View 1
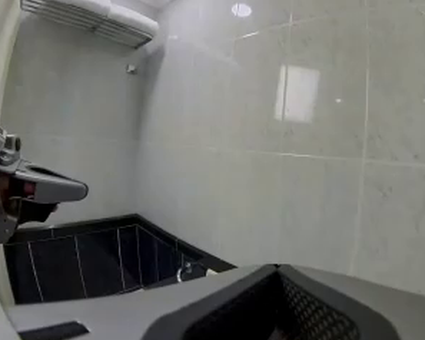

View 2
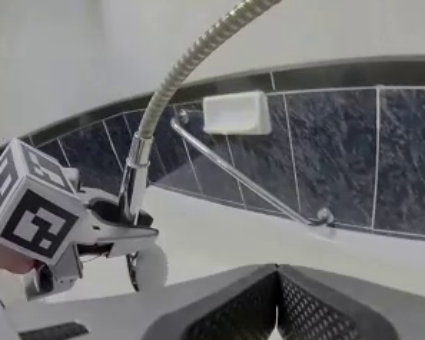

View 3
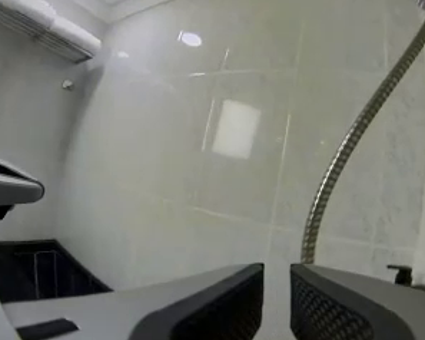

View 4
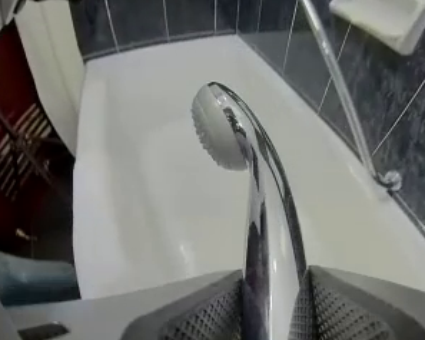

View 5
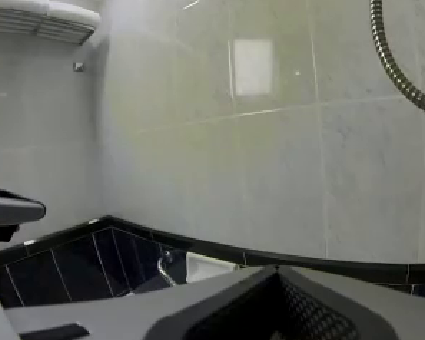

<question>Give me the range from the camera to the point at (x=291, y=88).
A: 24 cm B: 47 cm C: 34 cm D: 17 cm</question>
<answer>B</answer>
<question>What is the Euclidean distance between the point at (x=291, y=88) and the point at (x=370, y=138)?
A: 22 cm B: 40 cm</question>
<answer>A</answer>
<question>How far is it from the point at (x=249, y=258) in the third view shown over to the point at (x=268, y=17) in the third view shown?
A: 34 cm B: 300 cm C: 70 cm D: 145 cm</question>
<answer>C</answer>
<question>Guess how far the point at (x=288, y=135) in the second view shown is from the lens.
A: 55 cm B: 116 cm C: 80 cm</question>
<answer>A</answer>
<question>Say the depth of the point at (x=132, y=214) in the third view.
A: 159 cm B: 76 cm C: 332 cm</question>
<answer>B</answer>
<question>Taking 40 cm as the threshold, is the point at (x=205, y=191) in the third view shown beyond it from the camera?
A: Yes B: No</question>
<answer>A</answer>
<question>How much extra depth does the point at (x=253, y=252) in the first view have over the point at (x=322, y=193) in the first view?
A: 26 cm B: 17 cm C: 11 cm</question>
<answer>B</answer>
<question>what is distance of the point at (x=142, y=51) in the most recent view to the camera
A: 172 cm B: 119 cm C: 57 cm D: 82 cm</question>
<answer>D</answer>
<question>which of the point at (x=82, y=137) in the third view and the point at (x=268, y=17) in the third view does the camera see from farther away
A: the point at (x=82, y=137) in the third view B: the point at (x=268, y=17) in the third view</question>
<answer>A</answer>
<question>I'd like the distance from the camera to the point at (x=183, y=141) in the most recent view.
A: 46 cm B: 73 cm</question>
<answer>B</answer>
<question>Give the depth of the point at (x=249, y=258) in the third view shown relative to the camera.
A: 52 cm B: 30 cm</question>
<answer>A</answer>
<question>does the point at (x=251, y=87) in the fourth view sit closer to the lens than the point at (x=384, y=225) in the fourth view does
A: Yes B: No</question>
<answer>B</answer>
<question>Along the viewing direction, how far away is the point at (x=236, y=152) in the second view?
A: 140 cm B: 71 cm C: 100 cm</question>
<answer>B</answer>
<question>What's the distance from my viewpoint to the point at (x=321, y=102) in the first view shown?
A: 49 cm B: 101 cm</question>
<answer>A</answer>
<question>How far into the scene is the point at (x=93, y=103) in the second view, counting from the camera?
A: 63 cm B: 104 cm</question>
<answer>B</answer>
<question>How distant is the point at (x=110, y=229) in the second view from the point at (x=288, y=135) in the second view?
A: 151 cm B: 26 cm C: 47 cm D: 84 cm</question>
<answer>C</answer>
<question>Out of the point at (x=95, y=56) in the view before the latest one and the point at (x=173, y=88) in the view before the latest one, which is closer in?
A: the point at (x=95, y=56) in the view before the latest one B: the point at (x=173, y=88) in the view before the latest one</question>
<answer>B</answer>
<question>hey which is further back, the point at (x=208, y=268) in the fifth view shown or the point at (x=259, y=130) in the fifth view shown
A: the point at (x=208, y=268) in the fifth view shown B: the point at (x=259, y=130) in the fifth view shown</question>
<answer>A</answer>
